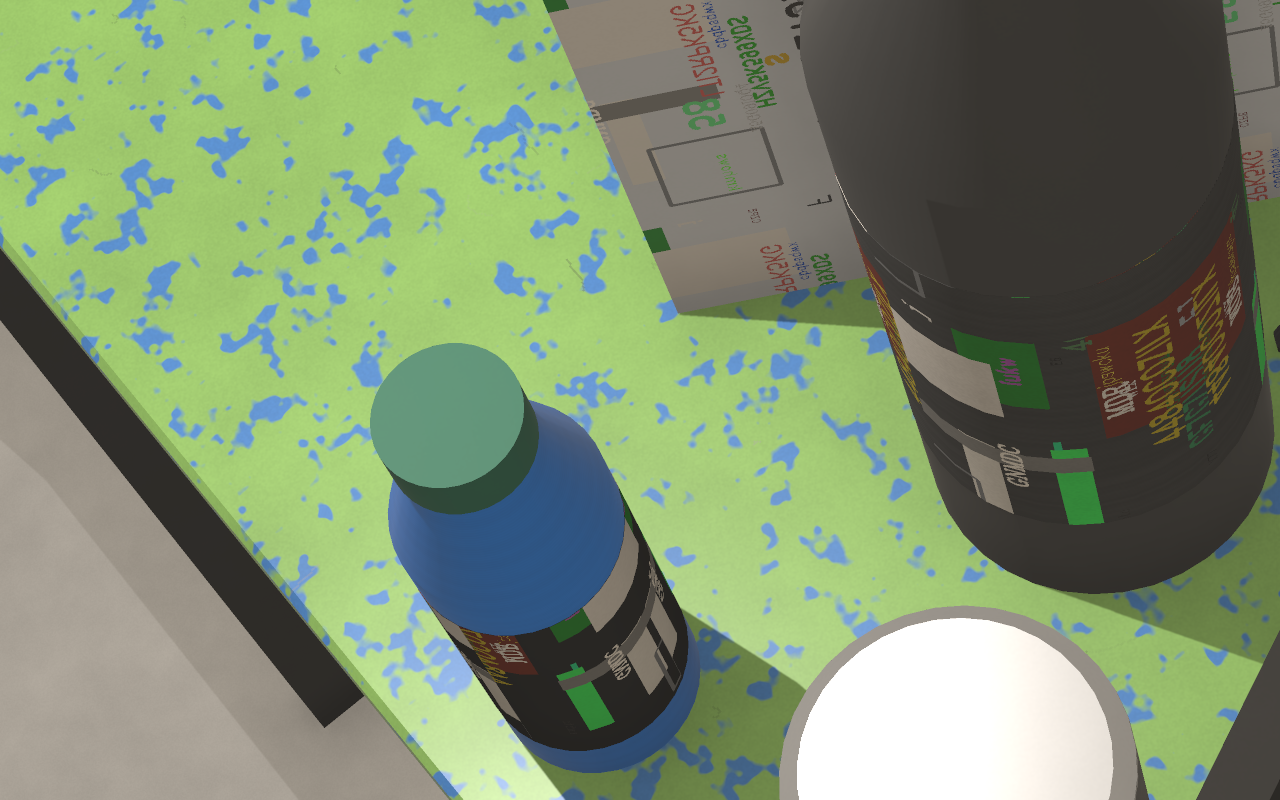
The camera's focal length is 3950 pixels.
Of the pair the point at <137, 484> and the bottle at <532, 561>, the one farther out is the point at <137, 484>.
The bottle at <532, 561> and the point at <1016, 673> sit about 101 millimetres from each other.
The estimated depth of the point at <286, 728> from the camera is 1704 millimetres.
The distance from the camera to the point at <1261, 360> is 822 millimetres.
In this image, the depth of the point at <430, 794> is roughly 1679 millimetres.
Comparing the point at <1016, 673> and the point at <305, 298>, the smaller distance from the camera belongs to the point at <1016, 673>.
